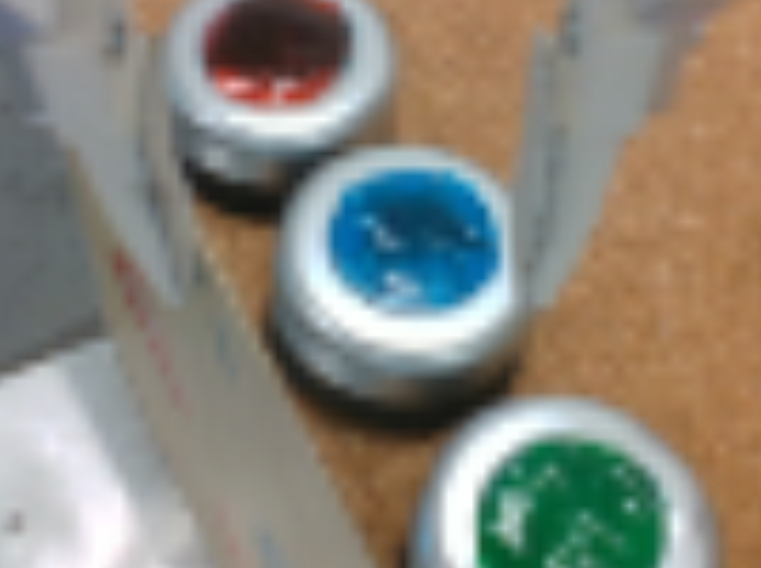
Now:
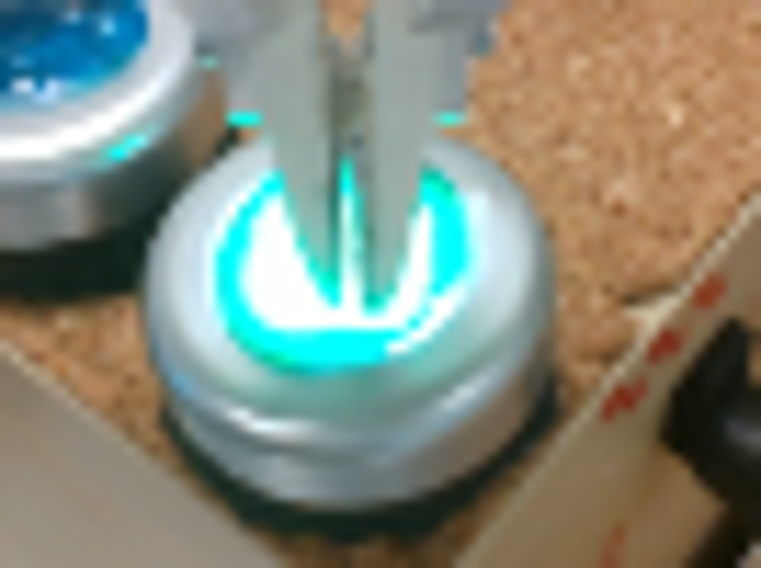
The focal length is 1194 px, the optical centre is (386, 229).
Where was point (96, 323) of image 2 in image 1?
[372, 453]
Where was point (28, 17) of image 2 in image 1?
[413, 226]
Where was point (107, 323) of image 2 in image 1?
[381, 458]
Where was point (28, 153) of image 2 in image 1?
[380, 341]
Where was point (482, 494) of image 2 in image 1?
out of view
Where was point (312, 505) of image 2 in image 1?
out of view
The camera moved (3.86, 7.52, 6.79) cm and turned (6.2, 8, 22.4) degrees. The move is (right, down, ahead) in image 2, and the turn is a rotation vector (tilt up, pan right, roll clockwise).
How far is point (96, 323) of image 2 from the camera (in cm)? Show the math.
In image 1: (372, 453)
Lens distortion: small
Without the rotation = (372, 453) rotated by (-6.2, -8, -22.4) degrees = (321, 610)
Disparity in y = 610 − 323 = 287 px
Pixels from centre = 610 − 229 = 381 px
Depth = (focal length × move down − pixels from centre × move ahead) / disparity = (1194 × 7.52 − 381 × 6.79) / 287 = (8978.88 − 2586.99) / 287 = 6391.89 / 287 = 22.3 cm
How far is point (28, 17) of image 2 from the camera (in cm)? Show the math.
In image 1: (413, 226)
Lens distortion: small
Without the rotation = (413, 226) rotated by (-6.2, -8, -22.4) degrees = (271, 375)
Disparity in y = 375 − 17 = 358 px
Pixels from centre = 375 − 229 = 146 px
Depth = (focal length × move down − pixels from centre × move ahead) / disparity = (1194 × 7.52 − 146 × 6.79) / 358 = (8978.88 − 991.34) / 358 = 7987.54 / 358 = 22.3 cm
